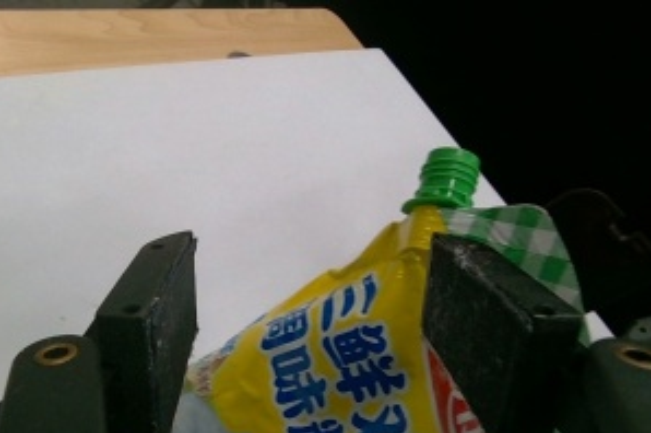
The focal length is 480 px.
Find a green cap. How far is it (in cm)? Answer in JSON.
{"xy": [448, 176], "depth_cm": 13.4}
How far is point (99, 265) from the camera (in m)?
0.270
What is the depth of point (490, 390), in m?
0.077
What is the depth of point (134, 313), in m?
0.076
